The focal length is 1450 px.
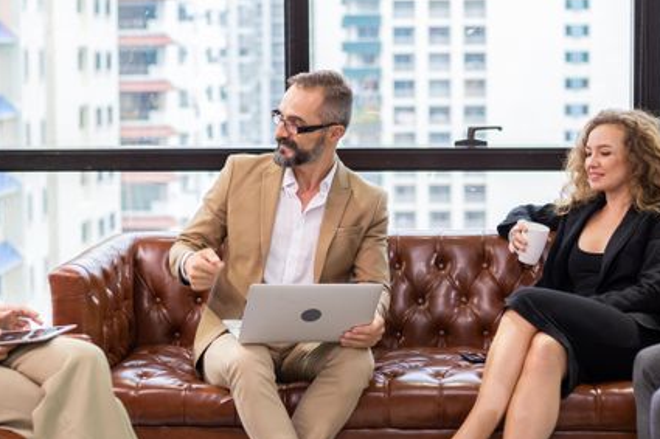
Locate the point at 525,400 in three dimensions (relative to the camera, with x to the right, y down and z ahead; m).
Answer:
(0.56, 0.52, 4.16)

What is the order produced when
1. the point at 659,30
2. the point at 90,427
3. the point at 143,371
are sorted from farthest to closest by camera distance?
the point at 659,30 > the point at 143,371 > the point at 90,427

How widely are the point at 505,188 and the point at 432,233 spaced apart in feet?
1.85

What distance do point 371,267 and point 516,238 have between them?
0.52 meters

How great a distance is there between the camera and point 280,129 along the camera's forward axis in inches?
179

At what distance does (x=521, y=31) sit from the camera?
18.1 feet

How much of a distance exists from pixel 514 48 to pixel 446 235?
88 cm

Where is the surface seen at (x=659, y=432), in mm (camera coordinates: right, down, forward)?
(872, 564, 3861)

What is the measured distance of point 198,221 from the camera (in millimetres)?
4667

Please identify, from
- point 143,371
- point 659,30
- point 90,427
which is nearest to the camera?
point 90,427

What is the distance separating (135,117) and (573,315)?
2116 mm

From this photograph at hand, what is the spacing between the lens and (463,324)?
16.4 feet

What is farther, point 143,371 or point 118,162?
point 118,162

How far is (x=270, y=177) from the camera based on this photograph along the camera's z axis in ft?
15.2

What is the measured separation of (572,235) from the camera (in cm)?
469

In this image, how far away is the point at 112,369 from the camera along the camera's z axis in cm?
457

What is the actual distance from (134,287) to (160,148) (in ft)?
2.46

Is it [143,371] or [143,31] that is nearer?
[143,371]

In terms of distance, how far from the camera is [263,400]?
416cm

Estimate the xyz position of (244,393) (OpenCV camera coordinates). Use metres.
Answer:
(-0.25, 0.50, 4.17)

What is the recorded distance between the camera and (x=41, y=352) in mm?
3967

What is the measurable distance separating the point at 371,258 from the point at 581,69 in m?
1.40
